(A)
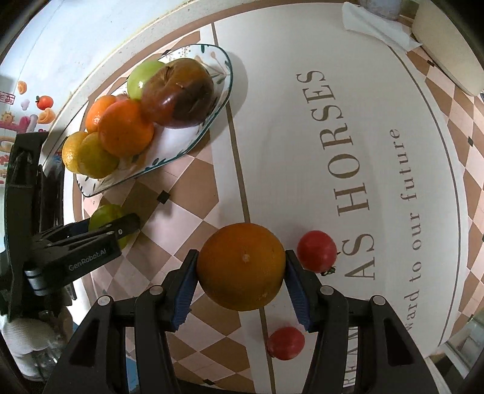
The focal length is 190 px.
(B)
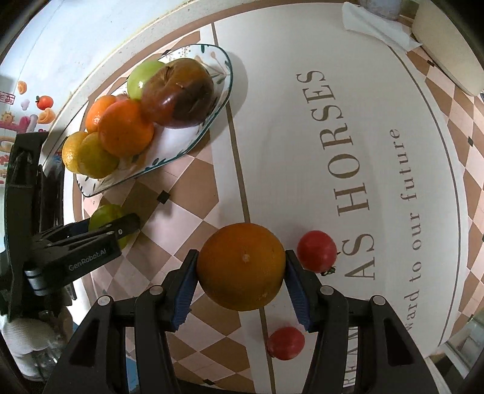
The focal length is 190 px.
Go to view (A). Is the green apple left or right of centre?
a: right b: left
b
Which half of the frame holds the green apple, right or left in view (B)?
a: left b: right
a
